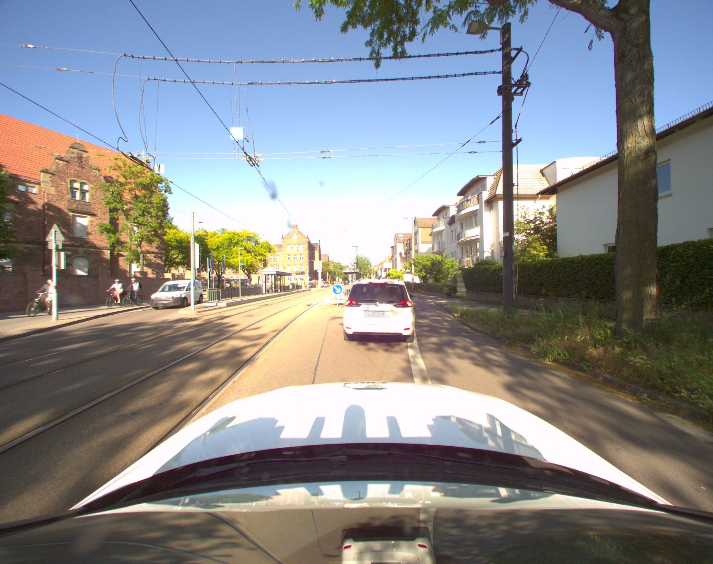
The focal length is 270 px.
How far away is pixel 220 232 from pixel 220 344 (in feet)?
197

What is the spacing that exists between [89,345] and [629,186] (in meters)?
12.6

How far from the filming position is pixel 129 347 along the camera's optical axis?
271 inches

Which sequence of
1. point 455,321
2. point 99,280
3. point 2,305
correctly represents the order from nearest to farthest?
point 455,321 < point 2,305 < point 99,280

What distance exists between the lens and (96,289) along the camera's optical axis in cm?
1993

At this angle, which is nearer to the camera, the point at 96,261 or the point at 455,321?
the point at 455,321

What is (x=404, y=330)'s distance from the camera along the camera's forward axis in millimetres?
6257

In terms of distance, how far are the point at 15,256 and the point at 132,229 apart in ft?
48.8

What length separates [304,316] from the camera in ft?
40.0

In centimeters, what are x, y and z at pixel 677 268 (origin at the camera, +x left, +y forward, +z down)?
(-778, 656, -29)

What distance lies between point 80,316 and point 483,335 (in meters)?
17.7

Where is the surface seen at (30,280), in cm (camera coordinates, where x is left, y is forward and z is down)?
(1896, 1528, 2)

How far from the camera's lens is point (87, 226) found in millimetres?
31195

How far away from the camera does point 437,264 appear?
2896cm

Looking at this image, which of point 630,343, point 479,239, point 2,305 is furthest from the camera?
point 479,239

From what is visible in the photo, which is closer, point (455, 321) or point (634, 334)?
point (634, 334)

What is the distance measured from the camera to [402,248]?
67.0 m

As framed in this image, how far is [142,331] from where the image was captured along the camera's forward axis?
30.1ft

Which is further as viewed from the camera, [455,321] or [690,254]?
[455,321]

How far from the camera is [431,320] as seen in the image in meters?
10.8

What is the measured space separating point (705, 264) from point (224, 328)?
1319 centimetres

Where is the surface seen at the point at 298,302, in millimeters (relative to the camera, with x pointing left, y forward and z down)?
(4841, 20556, 1703)

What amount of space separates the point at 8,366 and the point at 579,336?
11403mm
